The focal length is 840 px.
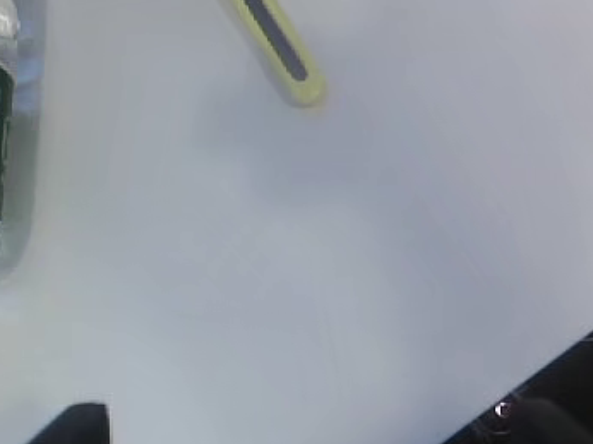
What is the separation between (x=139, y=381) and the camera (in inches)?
12.54

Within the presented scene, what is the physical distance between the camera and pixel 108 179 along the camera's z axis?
333mm

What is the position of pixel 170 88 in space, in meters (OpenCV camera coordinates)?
(-0.051, -0.054, 0.342)

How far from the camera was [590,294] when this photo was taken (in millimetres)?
335

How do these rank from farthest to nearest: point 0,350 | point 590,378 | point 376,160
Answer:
point 590,378 → point 376,160 → point 0,350

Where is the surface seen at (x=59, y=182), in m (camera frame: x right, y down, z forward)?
(-0.093, -0.015, 0.332)

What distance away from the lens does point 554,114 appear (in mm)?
349

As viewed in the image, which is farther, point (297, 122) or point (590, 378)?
point (590, 378)

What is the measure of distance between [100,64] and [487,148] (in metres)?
0.161

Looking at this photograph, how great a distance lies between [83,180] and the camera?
332 millimetres

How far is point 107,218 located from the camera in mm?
330

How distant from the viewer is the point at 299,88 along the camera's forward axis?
0.338m

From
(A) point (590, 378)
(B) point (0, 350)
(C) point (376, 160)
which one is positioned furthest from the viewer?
(A) point (590, 378)

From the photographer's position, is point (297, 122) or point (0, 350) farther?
point (297, 122)

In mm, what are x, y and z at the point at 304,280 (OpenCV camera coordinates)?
(3, 23, 329)

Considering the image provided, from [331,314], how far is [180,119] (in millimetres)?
99

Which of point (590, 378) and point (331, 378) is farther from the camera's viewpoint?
point (590, 378)

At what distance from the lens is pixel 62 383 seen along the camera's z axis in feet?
1.040

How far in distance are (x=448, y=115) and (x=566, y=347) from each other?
0.339 ft

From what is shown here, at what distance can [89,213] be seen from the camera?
0.330 meters

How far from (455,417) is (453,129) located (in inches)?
4.52

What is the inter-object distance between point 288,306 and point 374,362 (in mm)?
40

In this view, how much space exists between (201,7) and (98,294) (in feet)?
0.407
